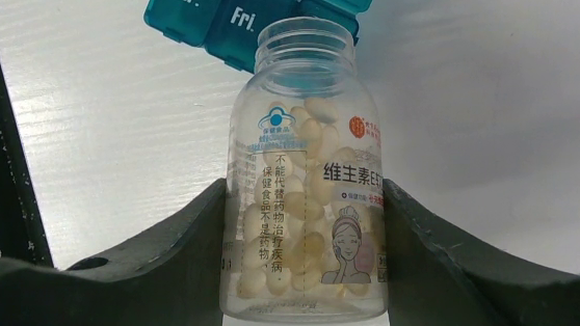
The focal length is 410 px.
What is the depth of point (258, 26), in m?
0.170
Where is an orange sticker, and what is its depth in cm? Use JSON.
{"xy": [358, 128], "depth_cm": 12.2}
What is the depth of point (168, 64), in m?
0.200
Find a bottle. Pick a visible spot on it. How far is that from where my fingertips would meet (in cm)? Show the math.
Where the fingertips would meet: at (305, 187), depth ≈ 14.9 cm
Bottle: at (305, 259), depth ≈ 10.5 cm
Ahead = object depth - fingertip depth = 10.5 - 14.9 = -4.4 cm
Right of the fingertips ≈ 0.0 cm
Down from the fingertips ≈ 1.3 cm
Total distance = √(ahead² + right² + down²) = √((-4.4)² + 0.0² + 1.3²) = 4.6 cm
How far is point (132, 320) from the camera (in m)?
0.063
